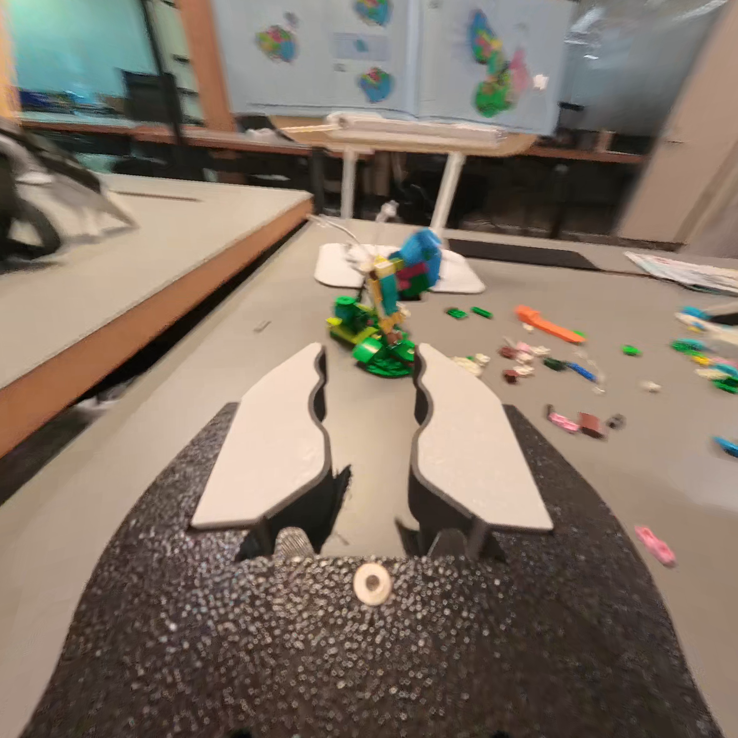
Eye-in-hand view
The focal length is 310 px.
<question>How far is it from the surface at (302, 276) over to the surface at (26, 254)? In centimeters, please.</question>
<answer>I get 25.6 cm.</answer>
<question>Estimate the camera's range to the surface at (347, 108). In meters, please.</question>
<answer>Roughly 0.317 m.</answer>
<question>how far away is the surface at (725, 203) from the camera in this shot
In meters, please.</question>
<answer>Depth: 3.242 m.</answer>
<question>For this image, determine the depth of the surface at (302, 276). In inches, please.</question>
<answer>About 16.5 in.</answer>
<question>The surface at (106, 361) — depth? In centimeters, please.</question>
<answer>Looks like 21.4 cm.</answer>
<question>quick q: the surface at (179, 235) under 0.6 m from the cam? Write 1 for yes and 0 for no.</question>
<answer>1</answer>
